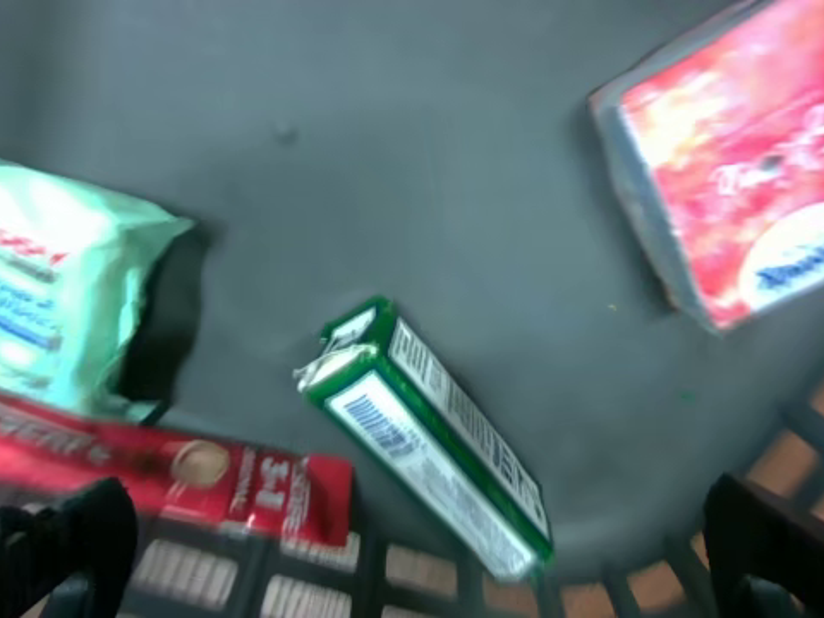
Given the fingertips' 30 millimeters straight-line range, does the white barcode label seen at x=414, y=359 lie in range? Return a boolean. -> False
quick one: gripper goes right, does it move away from the green packet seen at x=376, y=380? Return a boolean. -> True
